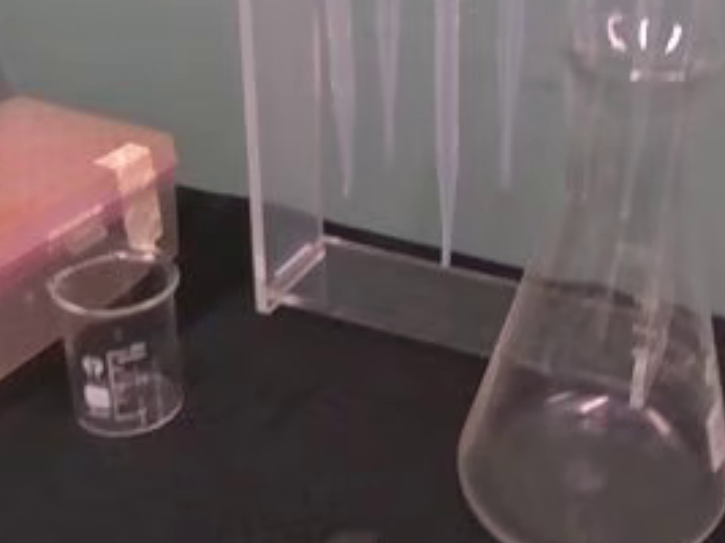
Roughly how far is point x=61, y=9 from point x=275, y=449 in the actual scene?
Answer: approx. 0.601 m
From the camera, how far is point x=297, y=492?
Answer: approx. 0.347 m
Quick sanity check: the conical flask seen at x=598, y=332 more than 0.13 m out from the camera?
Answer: yes
